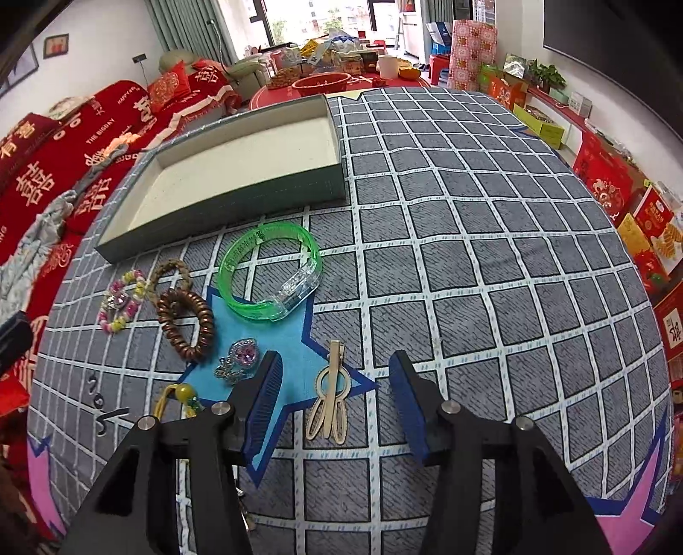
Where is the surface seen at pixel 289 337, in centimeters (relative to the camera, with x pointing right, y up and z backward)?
(-2.7, -2.8, -15.5)

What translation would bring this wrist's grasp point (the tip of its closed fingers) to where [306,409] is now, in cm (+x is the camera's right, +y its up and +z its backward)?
(-1.6, -2.7, -0.2)

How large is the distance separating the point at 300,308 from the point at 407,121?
28.1 cm

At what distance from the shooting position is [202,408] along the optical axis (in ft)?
0.426

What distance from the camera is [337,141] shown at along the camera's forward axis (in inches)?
8.61

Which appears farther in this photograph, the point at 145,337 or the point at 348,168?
the point at 348,168

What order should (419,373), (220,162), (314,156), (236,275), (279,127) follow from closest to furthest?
(419,373)
(236,275)
(314,156)
(220,162)
(279,127)

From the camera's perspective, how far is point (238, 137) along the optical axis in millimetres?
321

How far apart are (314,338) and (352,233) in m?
0.082

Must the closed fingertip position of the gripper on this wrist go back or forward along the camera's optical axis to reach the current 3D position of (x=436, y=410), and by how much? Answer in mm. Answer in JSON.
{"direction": "back", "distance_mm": 53}

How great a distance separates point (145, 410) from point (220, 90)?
7.432 ft

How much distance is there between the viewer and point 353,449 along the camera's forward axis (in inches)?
4.59

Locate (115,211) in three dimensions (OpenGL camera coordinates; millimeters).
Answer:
(-284, 103, -240)

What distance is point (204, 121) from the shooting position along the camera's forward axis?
1387 millimetres

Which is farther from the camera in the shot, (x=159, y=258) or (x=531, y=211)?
(x=159, y=258)

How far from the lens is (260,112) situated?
0.299 m

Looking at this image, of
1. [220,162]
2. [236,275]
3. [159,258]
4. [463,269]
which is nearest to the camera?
[463,269]

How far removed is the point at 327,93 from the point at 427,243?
681mm

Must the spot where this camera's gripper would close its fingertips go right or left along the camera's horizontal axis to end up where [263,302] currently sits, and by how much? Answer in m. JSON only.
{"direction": "left", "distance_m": 0.044}

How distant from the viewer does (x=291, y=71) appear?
81.8 cm

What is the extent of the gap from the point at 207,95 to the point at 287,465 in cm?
215.3

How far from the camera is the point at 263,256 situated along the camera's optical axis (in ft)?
0.628

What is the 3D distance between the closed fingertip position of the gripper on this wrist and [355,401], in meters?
0.024

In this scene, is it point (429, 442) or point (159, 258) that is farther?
point (159, 258)

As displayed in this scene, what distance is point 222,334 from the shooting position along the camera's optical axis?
16.3 cm

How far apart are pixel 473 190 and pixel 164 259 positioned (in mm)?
292

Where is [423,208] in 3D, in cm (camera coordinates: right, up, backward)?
(7.0, 6.5, -19.1)
